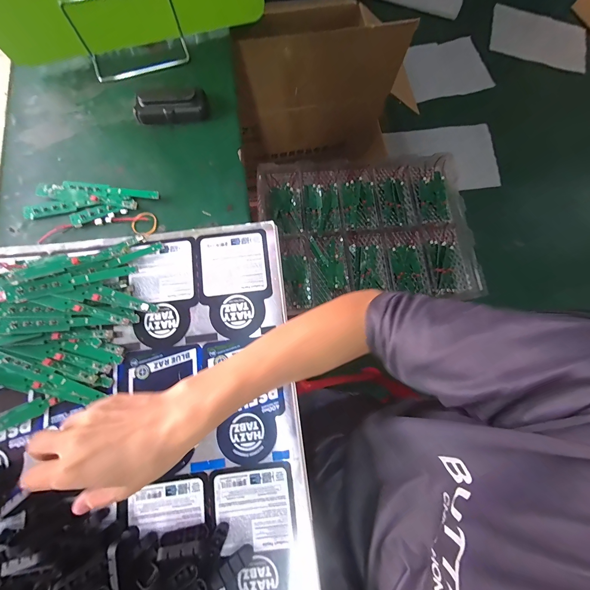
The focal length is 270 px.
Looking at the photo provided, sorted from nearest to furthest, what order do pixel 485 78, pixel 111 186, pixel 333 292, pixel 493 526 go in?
pixel 493 526 → pixel 111 186 → pixel 333 292 → pixel 485 78

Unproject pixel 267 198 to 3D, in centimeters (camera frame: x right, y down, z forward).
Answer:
(-7.6, -26.5, 75.4)

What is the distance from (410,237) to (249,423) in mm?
644

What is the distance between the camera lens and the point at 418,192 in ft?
2.557

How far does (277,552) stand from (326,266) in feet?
1.840

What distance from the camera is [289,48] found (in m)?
0.637

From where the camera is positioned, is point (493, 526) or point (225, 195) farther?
point (225, 195)

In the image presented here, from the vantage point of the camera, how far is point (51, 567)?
27.1 cm

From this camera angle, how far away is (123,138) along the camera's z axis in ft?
1.362

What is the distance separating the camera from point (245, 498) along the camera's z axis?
0.310 metres

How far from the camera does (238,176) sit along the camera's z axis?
0.412 metres

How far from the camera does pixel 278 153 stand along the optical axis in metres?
0.918

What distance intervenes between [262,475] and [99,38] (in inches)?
27.08

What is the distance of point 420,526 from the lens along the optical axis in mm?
307

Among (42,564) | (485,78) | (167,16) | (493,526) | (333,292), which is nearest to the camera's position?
(493,526)

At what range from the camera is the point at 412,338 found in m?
0.243

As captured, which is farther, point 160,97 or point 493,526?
point 160,97

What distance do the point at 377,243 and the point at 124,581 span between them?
0.744 m

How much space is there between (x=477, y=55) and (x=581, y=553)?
2.254 meters

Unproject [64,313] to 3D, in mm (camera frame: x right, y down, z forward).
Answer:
(-273, 22, 325)

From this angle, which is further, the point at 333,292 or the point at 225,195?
the point at 333,292

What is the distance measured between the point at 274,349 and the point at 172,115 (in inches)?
15.60

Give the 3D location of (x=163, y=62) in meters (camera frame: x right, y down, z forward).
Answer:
(-0.220, -0.389, 0.458)
